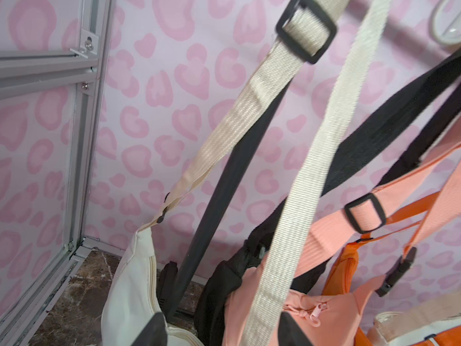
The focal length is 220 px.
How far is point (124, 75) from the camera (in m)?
0.405
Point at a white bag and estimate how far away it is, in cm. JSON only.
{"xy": [260, 87], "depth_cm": 18.0}
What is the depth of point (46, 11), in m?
0.290
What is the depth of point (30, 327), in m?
0.394
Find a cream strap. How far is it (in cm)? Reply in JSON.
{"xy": [289, 239], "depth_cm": 17.7}
